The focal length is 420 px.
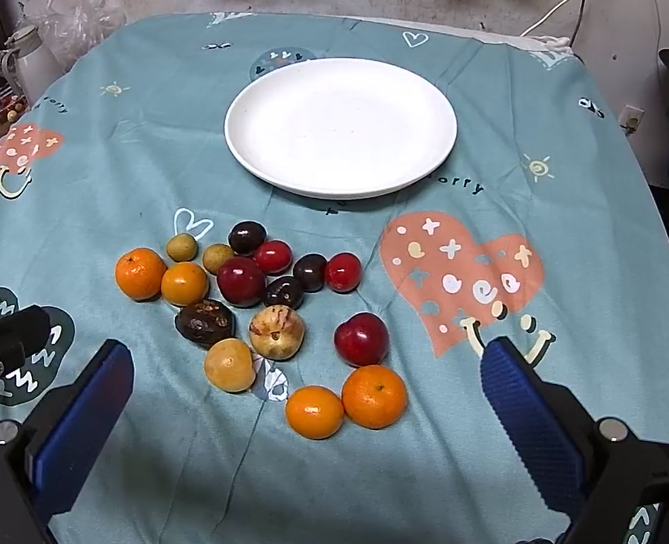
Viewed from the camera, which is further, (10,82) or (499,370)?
(10,82)

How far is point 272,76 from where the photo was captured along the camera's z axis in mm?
482

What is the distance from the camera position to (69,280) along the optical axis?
1.141ft

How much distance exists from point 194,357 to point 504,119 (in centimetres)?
43.5

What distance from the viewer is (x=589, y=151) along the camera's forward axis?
0.423 meters

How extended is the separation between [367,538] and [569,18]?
1237mm

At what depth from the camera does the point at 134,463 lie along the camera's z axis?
25.7cm

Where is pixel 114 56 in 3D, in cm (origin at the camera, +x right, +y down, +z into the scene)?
(-39.1, -37.4, 59.1)

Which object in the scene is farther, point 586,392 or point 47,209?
point 47,209

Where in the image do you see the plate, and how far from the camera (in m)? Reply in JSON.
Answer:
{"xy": [340, 125], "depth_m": 0.460}

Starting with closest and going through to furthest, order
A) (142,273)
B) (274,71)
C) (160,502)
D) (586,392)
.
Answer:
(160,502), (586,392), (142,273), (274,71)

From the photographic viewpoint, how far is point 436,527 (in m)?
0.237

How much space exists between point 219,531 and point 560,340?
0.960ft

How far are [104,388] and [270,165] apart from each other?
359 millimetres

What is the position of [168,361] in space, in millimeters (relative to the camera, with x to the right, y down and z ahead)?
(-129, 73, 304)

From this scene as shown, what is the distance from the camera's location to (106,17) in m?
1.060

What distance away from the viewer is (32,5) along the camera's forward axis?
1.030m

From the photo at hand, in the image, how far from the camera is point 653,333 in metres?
0.296
